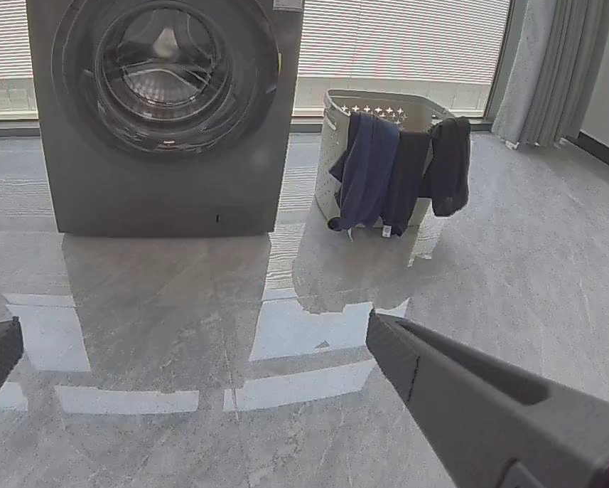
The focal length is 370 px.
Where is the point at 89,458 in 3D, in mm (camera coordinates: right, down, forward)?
(-309, 368, 512)

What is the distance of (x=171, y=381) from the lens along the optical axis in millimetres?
662

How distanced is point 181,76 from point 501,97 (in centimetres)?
197.4

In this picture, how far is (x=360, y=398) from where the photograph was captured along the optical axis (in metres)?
0.728

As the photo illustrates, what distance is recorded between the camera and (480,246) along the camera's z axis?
1179 millimetres

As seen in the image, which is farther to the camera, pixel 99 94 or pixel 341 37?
pixel 341 37

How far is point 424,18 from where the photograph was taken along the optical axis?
5.275 ft

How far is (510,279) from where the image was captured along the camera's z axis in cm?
107.8

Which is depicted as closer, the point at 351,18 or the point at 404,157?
the point at 404,157

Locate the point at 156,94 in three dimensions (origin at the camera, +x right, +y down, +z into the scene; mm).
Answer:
(-304, -309, 691)

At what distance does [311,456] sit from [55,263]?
27.47 inches

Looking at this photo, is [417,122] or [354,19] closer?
[417,122]

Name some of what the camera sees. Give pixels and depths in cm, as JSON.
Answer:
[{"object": "machine", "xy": [165, 63], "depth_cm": 65.4}]

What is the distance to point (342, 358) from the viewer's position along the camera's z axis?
789 mm

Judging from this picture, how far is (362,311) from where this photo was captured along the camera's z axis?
902 millimetres

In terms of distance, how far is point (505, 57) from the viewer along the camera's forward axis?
1.881 metres

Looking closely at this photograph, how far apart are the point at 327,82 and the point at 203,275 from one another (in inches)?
46.12

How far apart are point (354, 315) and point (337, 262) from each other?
177mm
